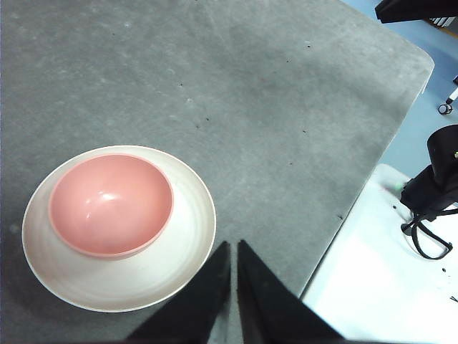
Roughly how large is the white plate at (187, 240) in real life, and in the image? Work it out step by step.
Physical size ≈ 20.2 cm
Opposite edges: (118, 145), (118, 312)
Size in the image = 312 − 145 = 167 px
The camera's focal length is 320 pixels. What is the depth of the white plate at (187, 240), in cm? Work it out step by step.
Depth = focal length × physical size ÷ size in the image = 320 × 20.2 ÷ 167 = 38.7 cm
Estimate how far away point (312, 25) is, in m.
0.77
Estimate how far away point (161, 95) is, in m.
0.52
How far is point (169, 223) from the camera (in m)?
0.39
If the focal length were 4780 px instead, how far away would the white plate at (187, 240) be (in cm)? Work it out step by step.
Depth = focal length × physical size ÷ size in the image = 4780 × 20.2 ÷ 167 = 578.2 cm
